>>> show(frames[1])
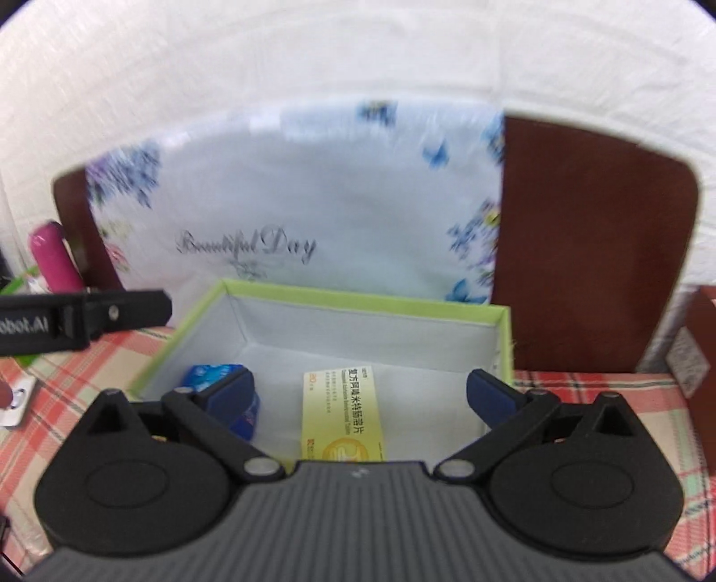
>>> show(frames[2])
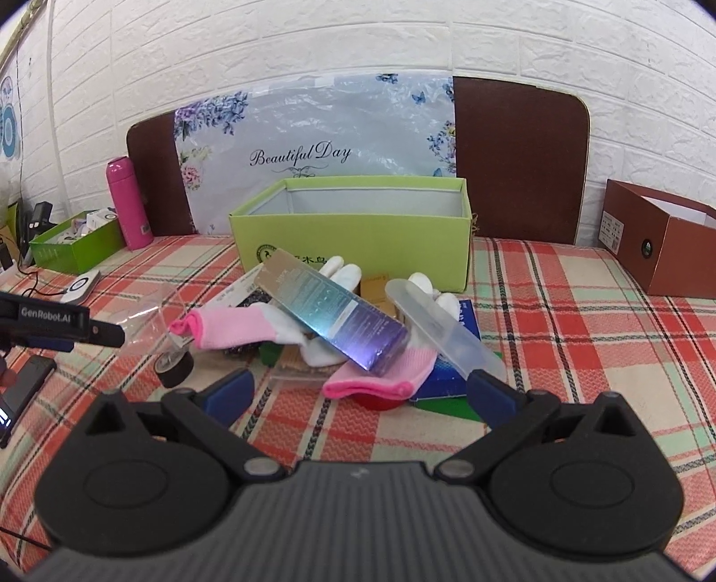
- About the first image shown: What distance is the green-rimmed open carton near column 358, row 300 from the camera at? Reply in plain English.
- The z-distance from the camera to the green-rimmed open carton near column 358, row 300 is 28.5 centimetres.
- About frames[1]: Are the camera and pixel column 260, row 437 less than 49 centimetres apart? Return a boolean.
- true
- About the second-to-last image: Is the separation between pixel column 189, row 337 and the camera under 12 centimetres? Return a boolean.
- false
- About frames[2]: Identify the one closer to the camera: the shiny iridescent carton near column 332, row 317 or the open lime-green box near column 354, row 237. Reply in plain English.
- Between the open lime-green box near column 354, row 237 and the shiny iridescent carton near column 332, row 317, the nearer to the camera turns out to be the shiny iridescent carton.
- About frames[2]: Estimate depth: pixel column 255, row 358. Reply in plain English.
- The scene depth at pixel column 255, row 358 is 29.0 centimetres.
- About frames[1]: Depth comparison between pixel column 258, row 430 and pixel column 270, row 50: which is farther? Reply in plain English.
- Of pixel column 258, row 430 and pixel column 270, row 50, the one with the larger depth is pixel column 258, row 430.
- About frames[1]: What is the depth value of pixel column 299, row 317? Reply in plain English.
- Pixel column 299, row 317 has a depth from the camera of 31.4 centimetres.
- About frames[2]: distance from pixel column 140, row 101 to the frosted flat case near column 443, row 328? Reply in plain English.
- distance from pixel column 140, row 101 to the frosted flat case near column 443, row 328 is roughly 70.6 centimetres
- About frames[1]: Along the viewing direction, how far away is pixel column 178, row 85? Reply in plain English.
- The distance from the camera to pixel column 178, row 85 comes out to 25.0 centimetres.
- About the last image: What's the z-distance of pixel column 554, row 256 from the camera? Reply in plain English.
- In camera coordinates, pixel column 554, row 256 has a depth of 40.0 centimetres.
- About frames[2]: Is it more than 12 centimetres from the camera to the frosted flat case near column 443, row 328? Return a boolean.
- true
